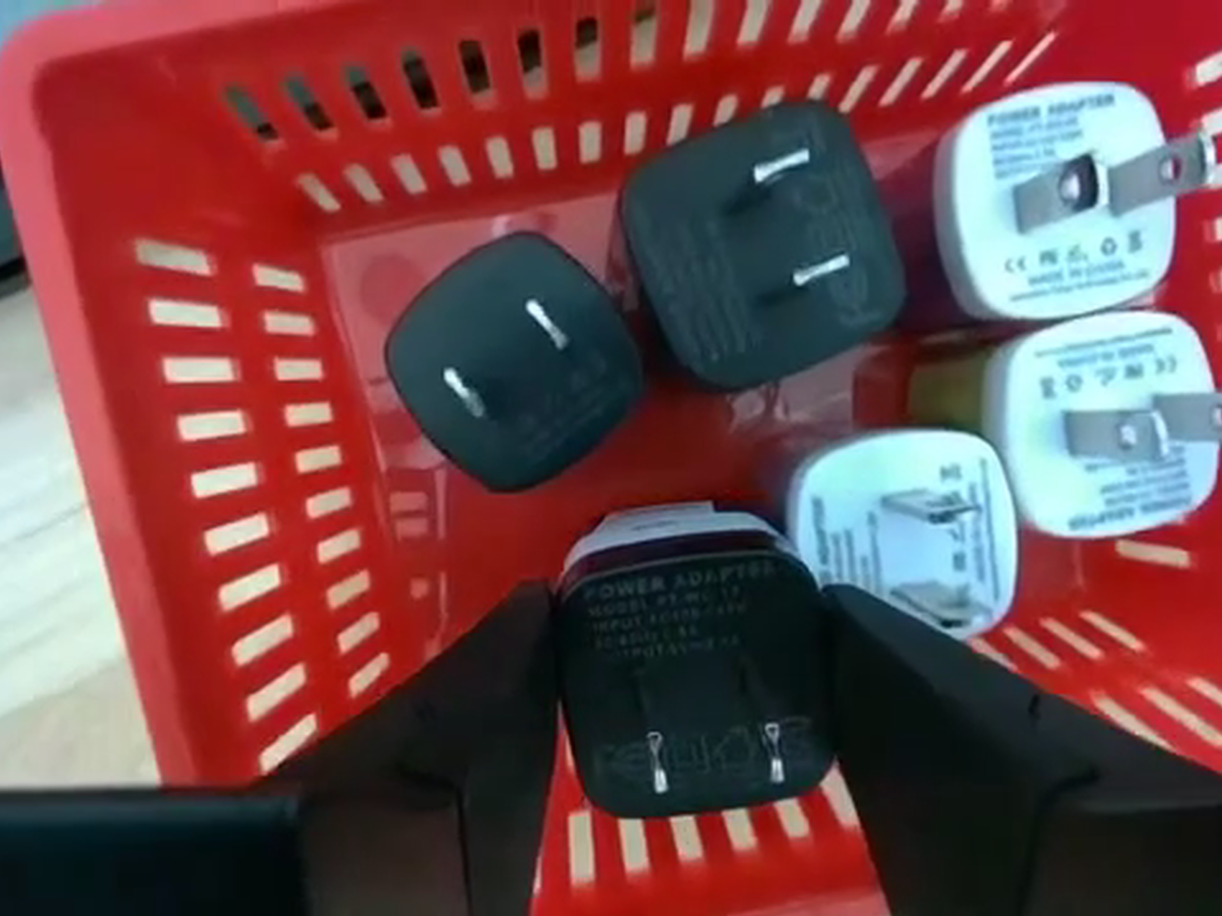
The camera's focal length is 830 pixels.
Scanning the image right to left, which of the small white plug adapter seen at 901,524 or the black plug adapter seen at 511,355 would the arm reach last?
The black plug adapter
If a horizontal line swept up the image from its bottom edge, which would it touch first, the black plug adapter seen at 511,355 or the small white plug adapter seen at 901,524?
The small white plug adapter
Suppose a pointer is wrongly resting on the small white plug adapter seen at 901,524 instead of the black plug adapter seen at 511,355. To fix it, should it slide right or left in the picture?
Left
